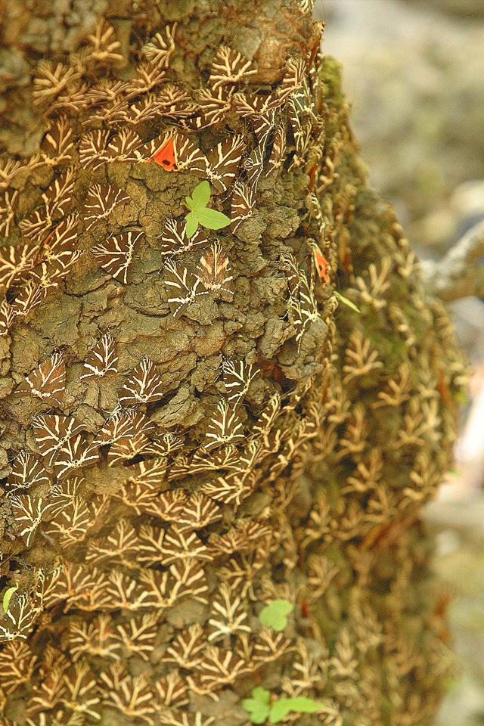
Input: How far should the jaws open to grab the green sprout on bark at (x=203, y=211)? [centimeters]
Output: 2.6 cm
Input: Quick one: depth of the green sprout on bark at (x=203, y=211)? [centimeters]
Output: 57.2 cm
